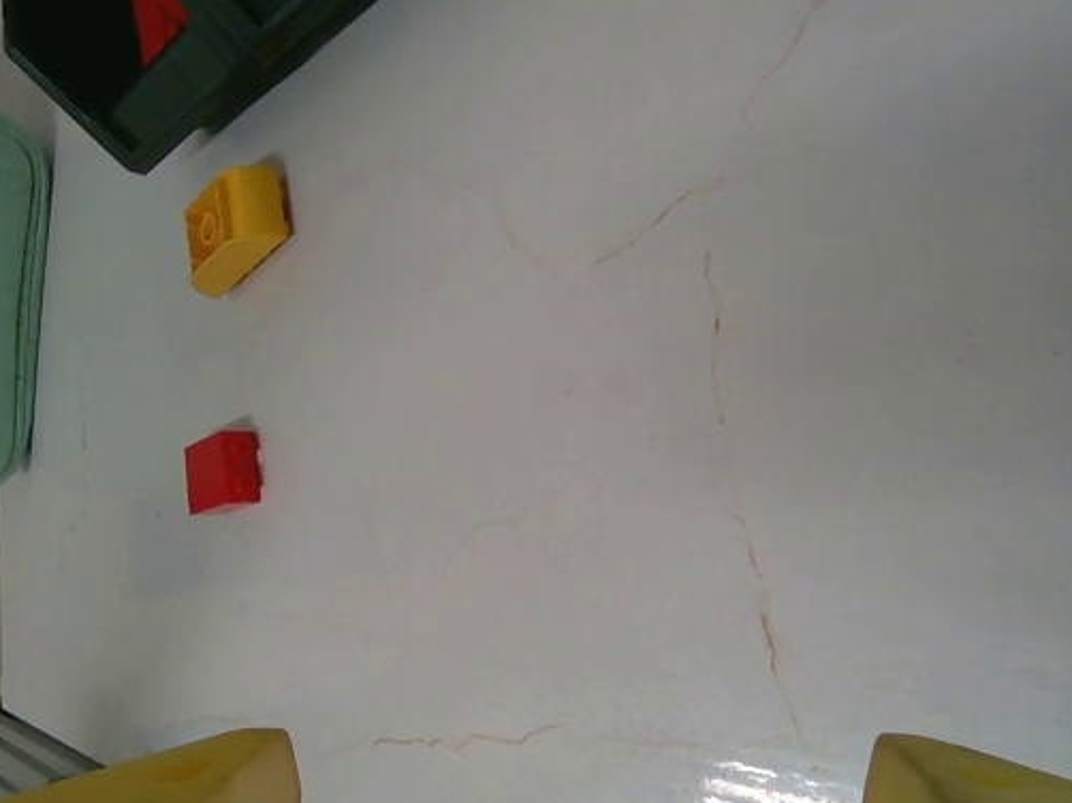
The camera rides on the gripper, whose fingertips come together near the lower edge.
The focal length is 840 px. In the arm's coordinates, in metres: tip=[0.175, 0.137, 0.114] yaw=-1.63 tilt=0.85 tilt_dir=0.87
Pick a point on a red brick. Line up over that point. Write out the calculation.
Red brick: at (221, 473)
Spot straight below the gripper: (923, 639)
Gap right in the image ≈ -0.285 m
Gap up in the image ≈ 0.033 m
Image right, in the arm's axes = (cos(yaw), sin(yaw)) = (cos(-1.63), sin(-1.63)) = (-0.059, -0.998)
Image up, in the arm's axes = (-sin(yaw), cos(yaw)) = (0.998, -0.059)
Move = gap right × image right + gap up × image up = -0.285 × (-0.059, -0.998) + 0.033 × (0.998, -0.059) = (0.050, 0.282) m
New position = tip + move = (0.175, 0.137) + (0.050, 0.282) = (0.225, 0.419) m
Length of the move = √(0.050² + 0.282²) = 0.286 m
Already lined up (within 0.02 m)? 0.286 ≥ 0.02, so no
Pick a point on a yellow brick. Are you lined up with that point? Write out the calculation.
Yellow brick: at (235, 227)
Spot straight below the gripper: (923, 639)
Gap right in the image ≈ -0.264 m
Gap up in the image ≈ 0.132 m
Image right, in the arm's axes = (cos(yaw), sin(yaw)) = (cos(-1.63), sin(-1.63)) = (-0.059, -0.998)
Image up, in the arm's axes = (-sin(yaw), cos(yaw)) = (0.998, -0.059)
Move = gap right × image right + gap up × image up = -0.264 × (-0.059, -0.998) + 0.132 × (0.998, -0.059) = (0.147, 0.256) m
New position = tip + move = (0.175, 0.137) + (0.147, 0.256) = (0.322, 0.393) m
Length of the move = √(0.147² + 0.256²) = 0.295 m
Lined up (within 0.02 m)? 0.295 ≥ 0.02, so no
